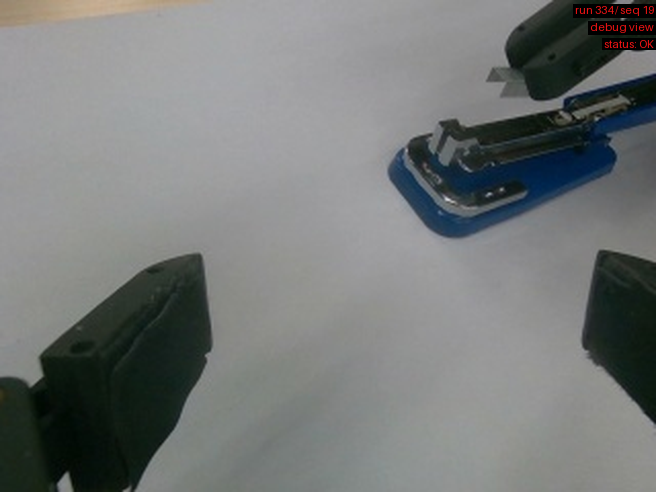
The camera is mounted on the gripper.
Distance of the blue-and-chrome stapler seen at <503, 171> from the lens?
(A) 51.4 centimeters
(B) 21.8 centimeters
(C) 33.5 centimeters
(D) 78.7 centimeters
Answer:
B
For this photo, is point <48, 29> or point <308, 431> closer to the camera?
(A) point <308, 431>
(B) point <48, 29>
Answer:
A
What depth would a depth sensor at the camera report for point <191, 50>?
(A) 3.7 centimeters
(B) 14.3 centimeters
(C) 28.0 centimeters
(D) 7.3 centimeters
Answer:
C
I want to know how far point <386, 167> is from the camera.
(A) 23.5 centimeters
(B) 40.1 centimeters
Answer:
A
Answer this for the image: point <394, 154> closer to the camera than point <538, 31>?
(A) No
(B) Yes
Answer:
A
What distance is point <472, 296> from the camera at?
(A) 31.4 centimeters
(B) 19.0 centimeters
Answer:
B
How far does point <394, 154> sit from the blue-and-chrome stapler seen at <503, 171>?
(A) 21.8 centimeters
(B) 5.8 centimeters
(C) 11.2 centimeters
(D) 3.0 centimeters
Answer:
B
